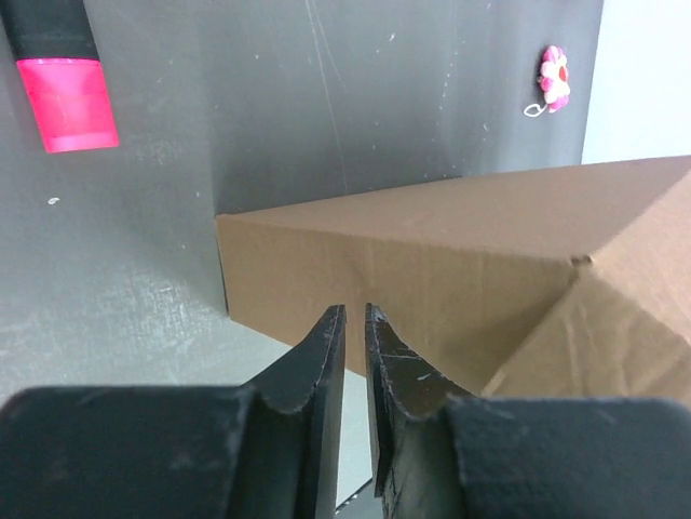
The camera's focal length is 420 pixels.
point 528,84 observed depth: 18in
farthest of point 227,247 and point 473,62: point 473,62
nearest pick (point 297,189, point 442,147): point 297,189
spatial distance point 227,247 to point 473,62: 11in
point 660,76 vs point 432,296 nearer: point 432,296
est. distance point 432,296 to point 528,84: 17in
